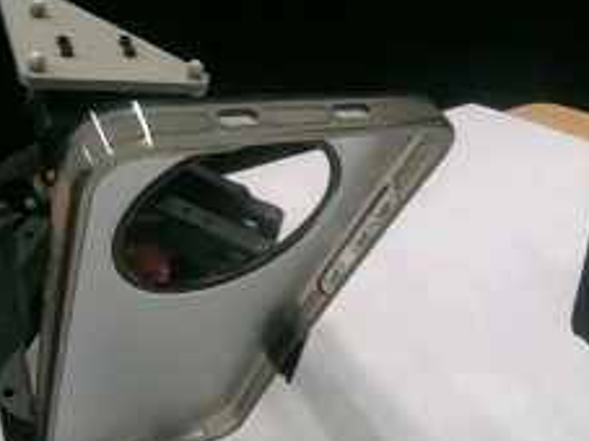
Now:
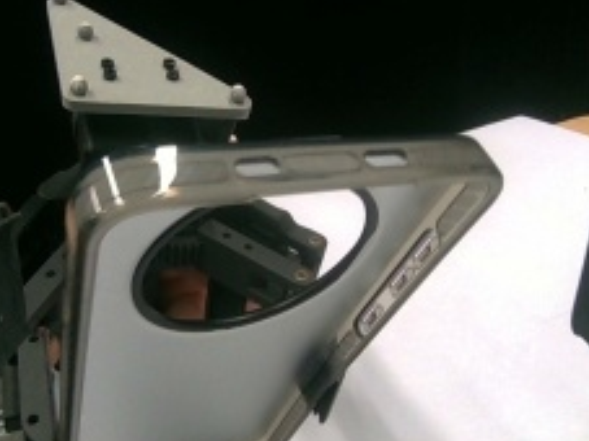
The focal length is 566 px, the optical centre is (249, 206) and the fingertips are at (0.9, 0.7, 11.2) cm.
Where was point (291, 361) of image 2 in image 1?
[258, 323]
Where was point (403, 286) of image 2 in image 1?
[363, 242]
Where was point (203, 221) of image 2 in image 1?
[167, 193]
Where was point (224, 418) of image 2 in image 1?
[194, 385]
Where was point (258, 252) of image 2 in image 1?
[218, 226]
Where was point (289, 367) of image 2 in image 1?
[256, 329]
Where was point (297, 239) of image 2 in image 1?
[254, 212]
